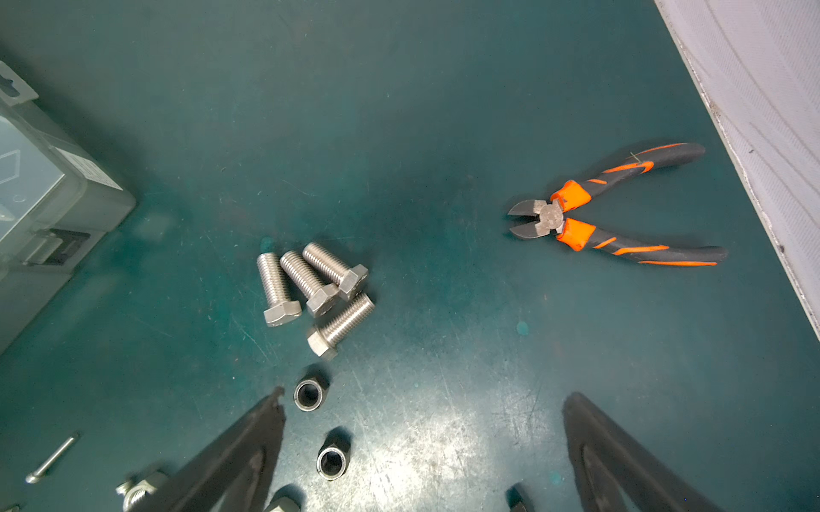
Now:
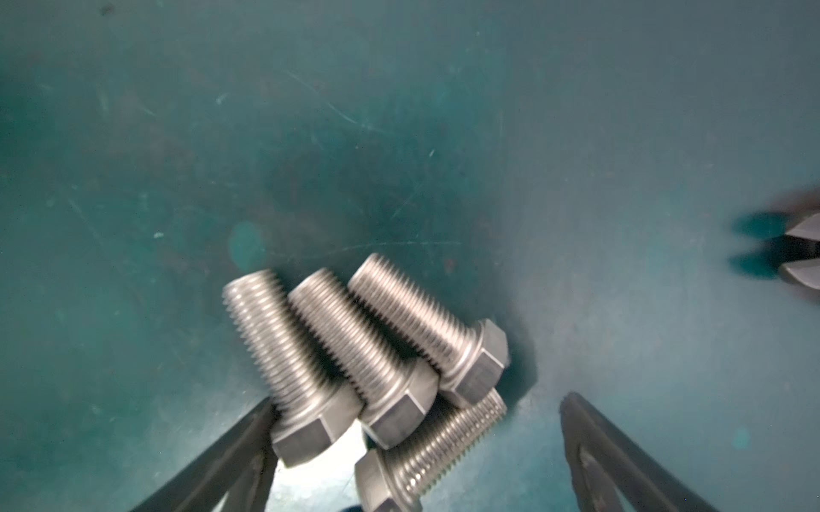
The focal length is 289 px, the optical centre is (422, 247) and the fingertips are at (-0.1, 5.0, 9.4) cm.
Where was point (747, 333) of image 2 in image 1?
[509, 266]
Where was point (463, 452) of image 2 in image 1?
[356, 324]
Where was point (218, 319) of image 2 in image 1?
[255, 276]
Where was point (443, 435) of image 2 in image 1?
[344, 316]
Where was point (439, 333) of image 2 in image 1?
[336, 268]
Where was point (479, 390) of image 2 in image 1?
[348, 287]
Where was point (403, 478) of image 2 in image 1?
[326, 333]
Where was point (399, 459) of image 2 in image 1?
[326, 328]
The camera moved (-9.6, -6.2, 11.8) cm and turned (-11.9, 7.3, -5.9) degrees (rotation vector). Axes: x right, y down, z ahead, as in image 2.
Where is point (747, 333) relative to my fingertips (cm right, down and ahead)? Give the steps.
Same point in image 1: (509, 266)
Lens distortion: small
Without the rotation = (509, 266) rotated by (11.9, -7.3, 5.9) degrees = (471, 213)
Shift in x = 471 − 747 = -276 px
Pixels from centre = 471 − 422 = 49 px
Depth = (focal length × move right − pixels from centre × move ahead) / shift = (289 × (-9.6) − 49 × 11.8) / (-276) = (-2774.4 − 578.2) / (-276) = -3352.6 / (-276) = 12.1 cm
Right of the camera ≈ 13.6 cm
Down from the camera ≈ 3.4 cm
From the fingertips = (right, down, depth) − fingertips = (13.6, 3.4, 12.1) − (-0.1, 5.0, 9.4) = (13.7, -1.6, 2.7) cm
Between the fingers? no
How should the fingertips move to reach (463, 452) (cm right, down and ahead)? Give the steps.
Same point in image 1: (356, 324)
Lens distortion: small
Without the rotation = (356, 324) rotated by (11.9, -7.3, 5.9) degrees = (314, 255)
Shift in y = 255 − 452 = -197 px
Pixels from centre = 255 − 247 = 8 px
Depth = (focal length × move down − pixels from centre × move ahead) / shift = (289 × (-6.2) − 8 × 11.8) / (-197) = (-1791.8 − 94.4) / (-197) = -1886.2 / (-197) = 9.6 cm
Right of the camera ≈ 1.3 cm
Down from the camera ≈ 6.3 cm
From the fingertips = (right, down, depth) − fingertips = (1.3, 6.3, 9.6) − (-0.1, 5.0, 9.4) = (1.4, 1.3, 0.2) cm
Between the fingers? maybe
